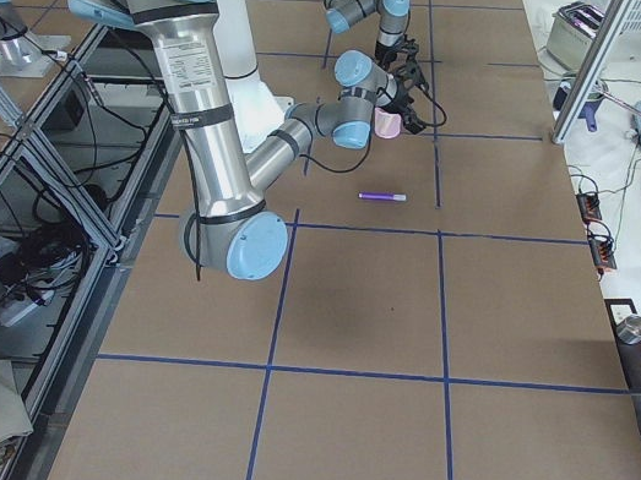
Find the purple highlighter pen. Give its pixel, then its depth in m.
(376, 196), 1.307 m
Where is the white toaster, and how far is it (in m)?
(575, 26), 1.767 m
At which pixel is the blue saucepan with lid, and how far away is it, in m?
(593, 102), 1.640 m
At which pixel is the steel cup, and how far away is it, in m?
(634, 330), 1.093 m
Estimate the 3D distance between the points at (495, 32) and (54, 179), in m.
1.818
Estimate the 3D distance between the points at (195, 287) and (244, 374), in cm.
27.2
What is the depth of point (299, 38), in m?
1.786
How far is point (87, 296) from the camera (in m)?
1.981
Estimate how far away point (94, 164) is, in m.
2.368
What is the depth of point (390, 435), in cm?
94.6
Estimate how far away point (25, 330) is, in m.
1.866
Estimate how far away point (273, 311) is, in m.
1.108
